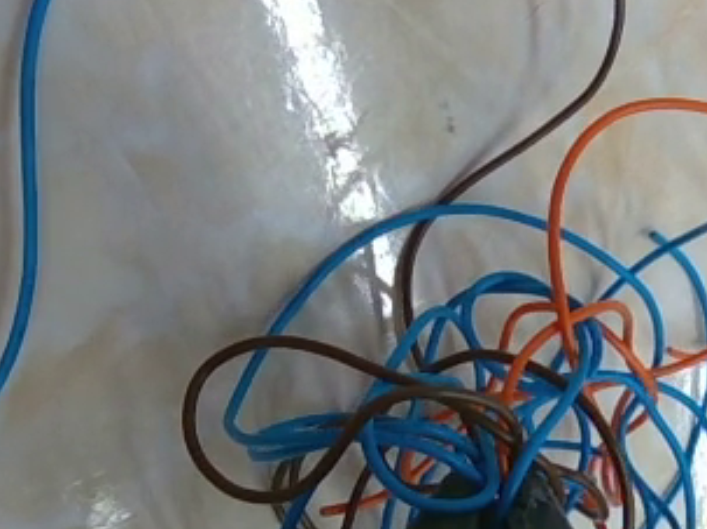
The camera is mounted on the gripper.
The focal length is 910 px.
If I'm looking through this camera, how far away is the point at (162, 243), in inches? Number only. 6.1
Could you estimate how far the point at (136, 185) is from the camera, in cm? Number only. 15.2
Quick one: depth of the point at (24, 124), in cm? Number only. 14.3
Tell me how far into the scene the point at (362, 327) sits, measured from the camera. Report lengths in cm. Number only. 17.4
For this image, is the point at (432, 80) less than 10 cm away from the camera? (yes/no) No
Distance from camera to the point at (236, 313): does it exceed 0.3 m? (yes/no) No
